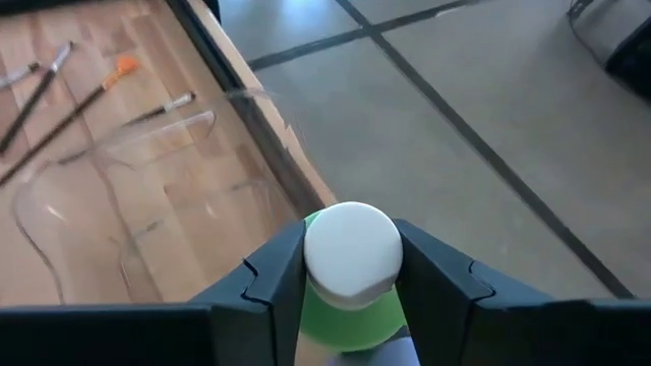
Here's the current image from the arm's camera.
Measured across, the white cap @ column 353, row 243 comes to 0.027 meters.
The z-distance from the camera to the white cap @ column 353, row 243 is 0.090 meters.
